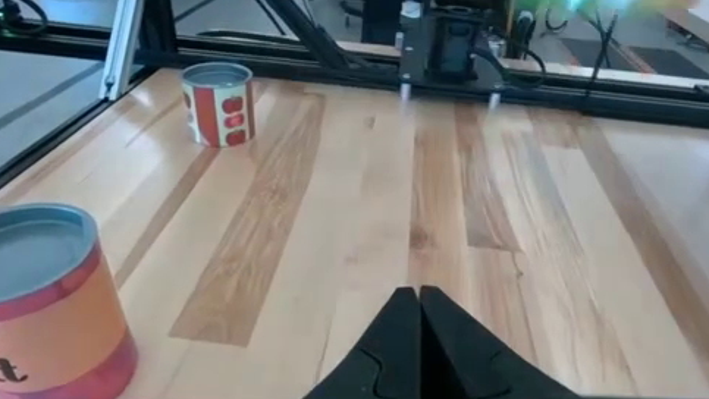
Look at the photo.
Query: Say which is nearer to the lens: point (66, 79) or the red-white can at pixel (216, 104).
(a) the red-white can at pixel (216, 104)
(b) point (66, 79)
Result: (a)
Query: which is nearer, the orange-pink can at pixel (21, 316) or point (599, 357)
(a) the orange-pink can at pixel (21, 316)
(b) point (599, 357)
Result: (a)
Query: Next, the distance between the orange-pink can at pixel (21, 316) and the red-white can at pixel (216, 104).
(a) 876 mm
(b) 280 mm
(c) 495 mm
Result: (b)
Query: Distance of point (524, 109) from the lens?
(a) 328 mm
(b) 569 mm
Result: (b)
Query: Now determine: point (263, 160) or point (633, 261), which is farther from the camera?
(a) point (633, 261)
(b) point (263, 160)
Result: (b)
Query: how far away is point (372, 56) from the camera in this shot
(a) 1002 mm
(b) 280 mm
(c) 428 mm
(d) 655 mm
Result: (d)
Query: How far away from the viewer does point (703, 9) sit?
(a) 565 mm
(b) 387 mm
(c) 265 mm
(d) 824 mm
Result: (b)
